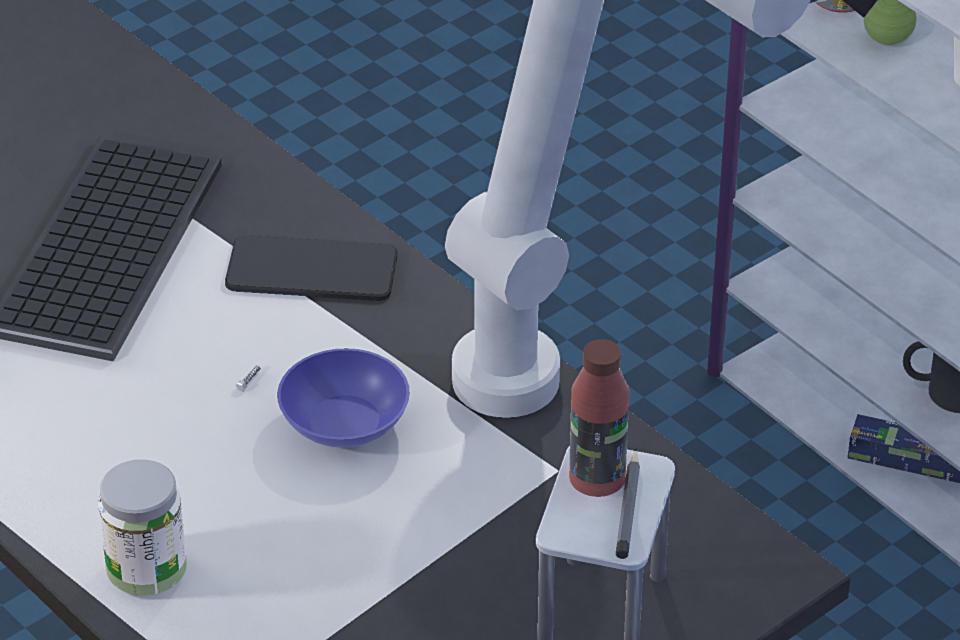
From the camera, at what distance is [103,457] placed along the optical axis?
270.2cm

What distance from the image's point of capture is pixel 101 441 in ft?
8.91

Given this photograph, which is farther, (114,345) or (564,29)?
(114,345)

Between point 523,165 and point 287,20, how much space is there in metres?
2.09

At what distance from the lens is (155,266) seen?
2.88 metres

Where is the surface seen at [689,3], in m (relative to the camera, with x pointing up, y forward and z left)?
(0.491, 4.655, -0.325)

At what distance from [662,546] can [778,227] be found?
1.28 metres

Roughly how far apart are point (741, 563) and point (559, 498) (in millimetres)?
216

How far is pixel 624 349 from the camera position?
4064 mm

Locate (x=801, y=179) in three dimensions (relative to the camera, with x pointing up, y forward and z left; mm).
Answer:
(180, 3849, -413)

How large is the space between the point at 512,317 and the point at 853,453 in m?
1.30

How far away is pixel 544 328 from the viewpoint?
13.437 ft

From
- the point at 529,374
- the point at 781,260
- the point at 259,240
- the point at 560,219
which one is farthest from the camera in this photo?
the point at 560,219

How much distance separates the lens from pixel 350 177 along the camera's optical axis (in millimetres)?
4338

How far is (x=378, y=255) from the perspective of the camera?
2.90 meters

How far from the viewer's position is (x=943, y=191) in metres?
3.59

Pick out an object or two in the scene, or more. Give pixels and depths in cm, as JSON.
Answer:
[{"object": "phone", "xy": [311, 268], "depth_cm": 288.2}, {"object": "jar", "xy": [142, 527], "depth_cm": 251.5}]

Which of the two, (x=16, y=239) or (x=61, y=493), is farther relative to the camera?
(x=16, y=239)
